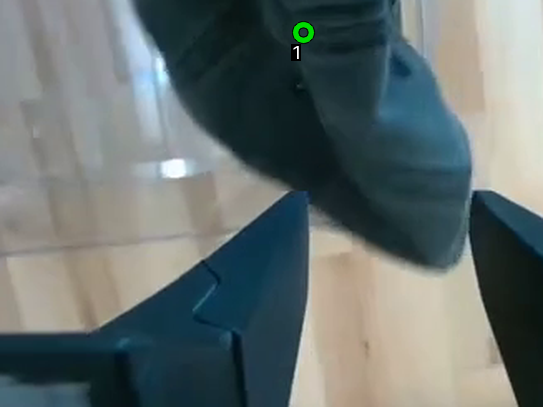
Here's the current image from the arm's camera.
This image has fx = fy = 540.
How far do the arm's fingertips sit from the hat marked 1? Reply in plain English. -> About 2.0 inches straight-line.
